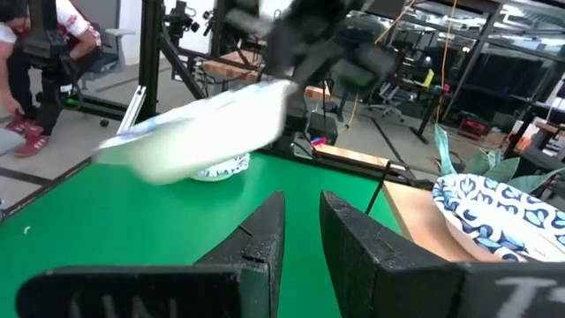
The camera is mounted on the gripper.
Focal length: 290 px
depth from camera for pixel x=516, y=140
I need it in m. Leave out the unit.
3.39
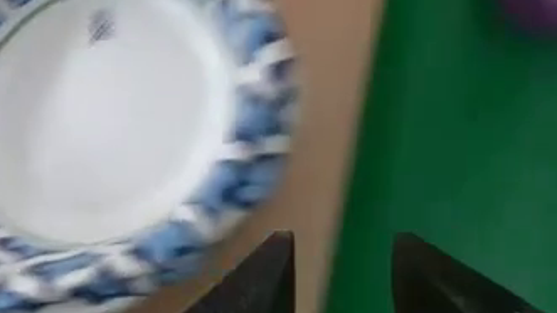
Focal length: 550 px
depth from camera for pixel x=194, y=297
I need it in m. Leave out the unit.
0.23
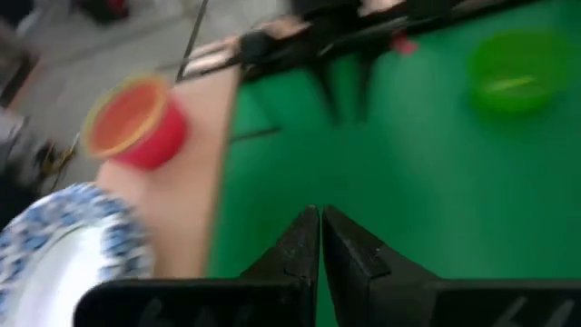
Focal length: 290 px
depth from camera for pixel x=453, y=209
I need it in m. Leave out the unit.
0.35
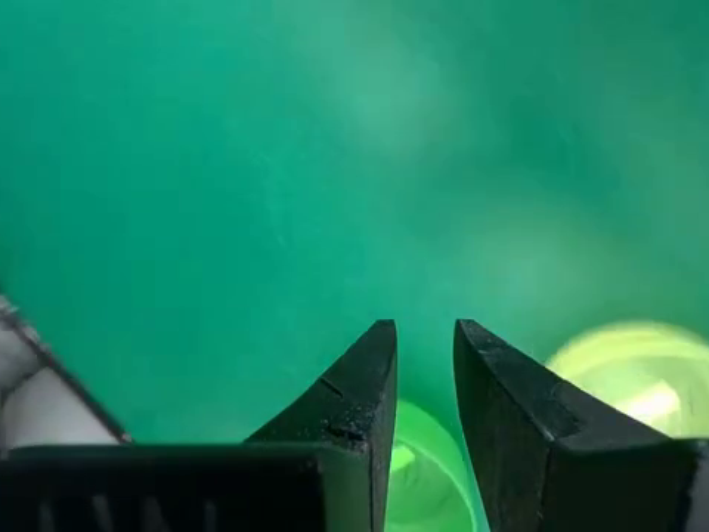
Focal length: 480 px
depth from camera for pixel x=90, y=235
I need it in m. Leave out the unit.
0.33
